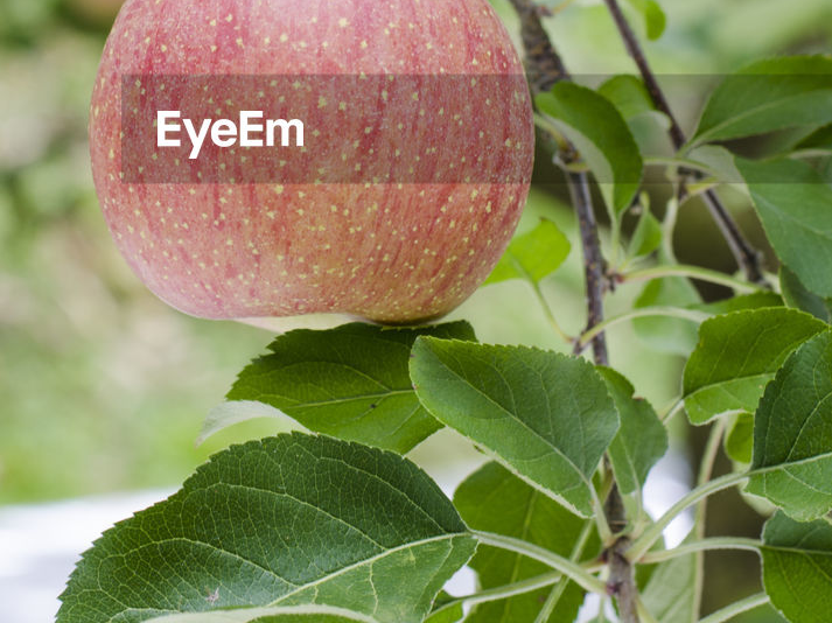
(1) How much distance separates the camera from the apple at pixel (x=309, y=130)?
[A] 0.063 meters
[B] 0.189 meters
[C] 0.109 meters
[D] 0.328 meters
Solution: D
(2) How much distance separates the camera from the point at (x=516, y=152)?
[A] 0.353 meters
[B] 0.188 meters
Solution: A
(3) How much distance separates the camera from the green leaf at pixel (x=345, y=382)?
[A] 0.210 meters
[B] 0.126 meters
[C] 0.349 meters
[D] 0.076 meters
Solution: C
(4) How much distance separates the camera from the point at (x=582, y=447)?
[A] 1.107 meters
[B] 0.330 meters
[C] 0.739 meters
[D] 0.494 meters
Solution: B
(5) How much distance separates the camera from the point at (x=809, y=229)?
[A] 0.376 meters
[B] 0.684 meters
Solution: A
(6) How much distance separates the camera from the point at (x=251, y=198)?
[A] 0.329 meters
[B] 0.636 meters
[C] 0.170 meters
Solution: A
